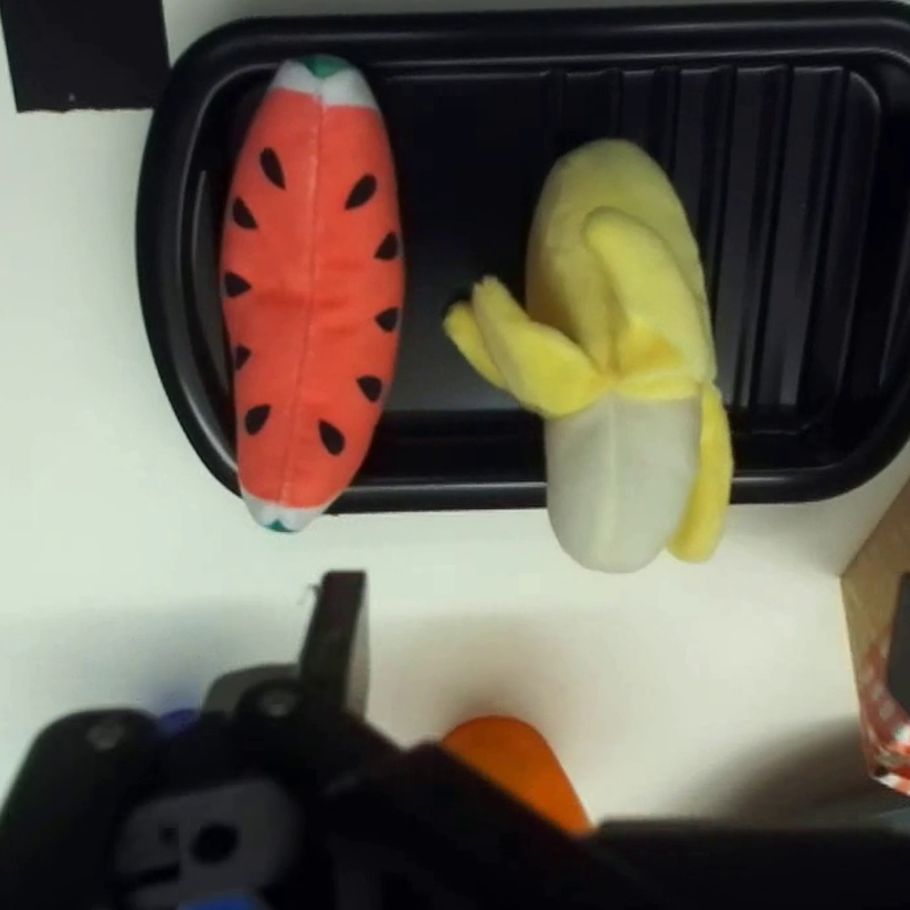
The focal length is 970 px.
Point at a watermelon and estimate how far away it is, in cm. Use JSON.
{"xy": [312, 243], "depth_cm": 27.2}
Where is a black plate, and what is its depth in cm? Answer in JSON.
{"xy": [796, 104], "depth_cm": 30.3}
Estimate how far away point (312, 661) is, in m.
0.13
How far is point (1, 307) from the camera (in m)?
0.34
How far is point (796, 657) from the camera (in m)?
0.39
